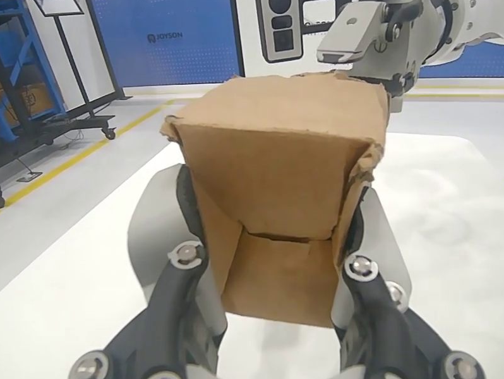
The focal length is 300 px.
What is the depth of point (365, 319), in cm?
7.6
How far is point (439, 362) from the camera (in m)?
0.07
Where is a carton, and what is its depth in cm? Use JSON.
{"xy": [280, 141], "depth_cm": 10.0}
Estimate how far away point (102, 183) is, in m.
1.76
